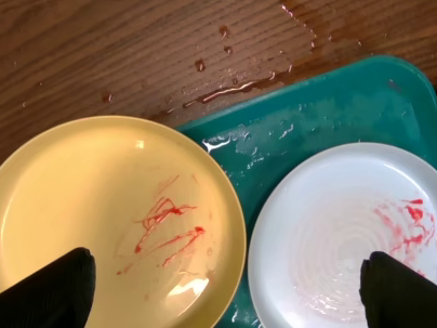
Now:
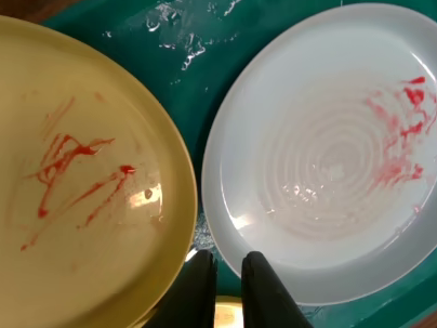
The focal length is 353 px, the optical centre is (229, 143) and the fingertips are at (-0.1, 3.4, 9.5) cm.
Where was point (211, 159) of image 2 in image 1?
[257, 236]
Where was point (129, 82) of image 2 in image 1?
[216, 171]
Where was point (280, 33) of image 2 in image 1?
[315, 153]
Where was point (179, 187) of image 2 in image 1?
[231, 251]
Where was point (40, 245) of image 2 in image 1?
[130, 273]
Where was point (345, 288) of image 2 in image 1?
out of view
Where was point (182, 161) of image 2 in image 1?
[238, 231]
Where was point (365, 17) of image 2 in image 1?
[375, 152]
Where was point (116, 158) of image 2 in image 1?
[194, 220]
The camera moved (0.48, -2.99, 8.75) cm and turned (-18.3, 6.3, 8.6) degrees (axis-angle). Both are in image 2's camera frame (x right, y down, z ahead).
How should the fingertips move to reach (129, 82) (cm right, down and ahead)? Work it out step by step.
Same point in image 1: (216, 171)
Lens distortion: small
Without the rotation = (216, 171) rotated by (18.3, -6.3, -8.6) degrees = (172, 61)
Disparity in x = 172 - 129 = 43 px
Pixels from centre = 172 - 229 = -57 px
Depth = (focal length × move right - pixels from centre × move ahead) / disparity = (353 × 0.48 - (-57) × 8.75) / 43 = (169.44 - (-498.75)) / 43 = 668.19 / 43 = 15.5 cm
Right of the camera = (x - centre x) × depth / focal length = (129 - 229) × 15.5 / 353 = -4.4 cm
Down from the camera = (y - centre y) × depth / focal length = (82 - 143) × 15.5 / 353 = -2.7 cm
Offset = (right, down, depth) - fingertips = (-4.4, -2.7, 15.5) - (-0.1, 3.4, 9.5) = (-4.3, -6.1, 6.0) cm
Would closing now pinch that exact spot? no
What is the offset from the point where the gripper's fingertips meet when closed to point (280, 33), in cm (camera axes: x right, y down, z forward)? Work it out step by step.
Same point in image 1: (315, 153)
Lens distortion: small
Without the rotation = (315, 153) rotated by (18.3, -6.3, -8.6) degrees = (270, 28)
Disparity in x = 270 - 280 = -10 px
Pixels from centre = 270 - 229 = 41 px
Depth = (focal length × move right - pixels from centre × move ahead) / disparity = (353 × 0.48 - 41 × 8.75) / (-10) = (169.44 - 358.75) / (-10) = -189.31 / (-10) = 18.9 cm
Right of the camera = (x - centre x) × depth / focal length = (280 - 229) × 18.9 / 353 = 2.7 cm
Down from the camera = (y - centre y) × depth / focal length = (33 - 143) × 18.9 / 353 = -5.9 cm
Offset = (right, down, depth) - fingertips = (2.7, -5.9, 18.9) - (-0.1, 3.4, 9.5) = (2.8, -9.3, 9.4) cm
Would closing now pinch that exact spot? no
